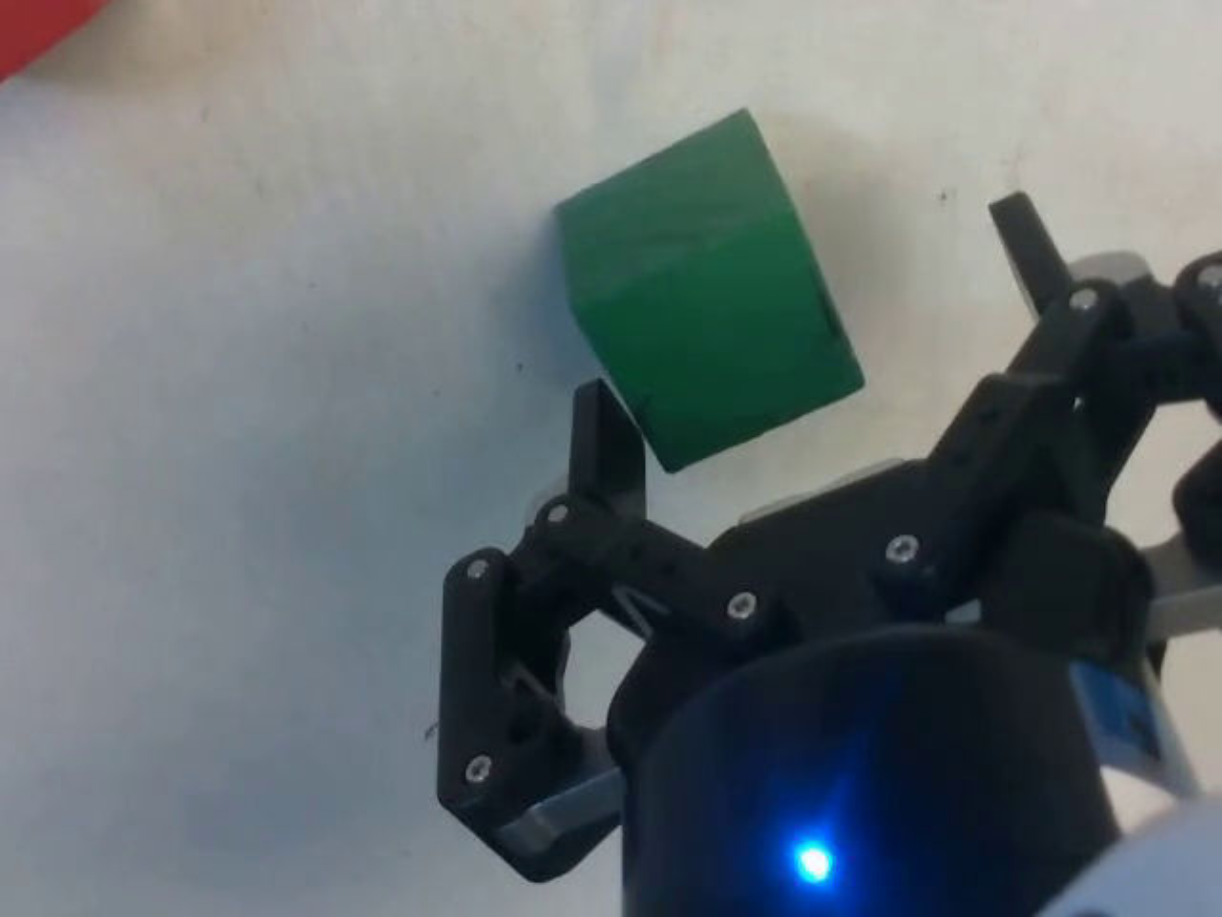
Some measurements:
**I'm wondering whether the green block is less wide than 100 millimetres. Return a boolean.**
True

**For this image, determine the depth of the green block.**
235 millimetres

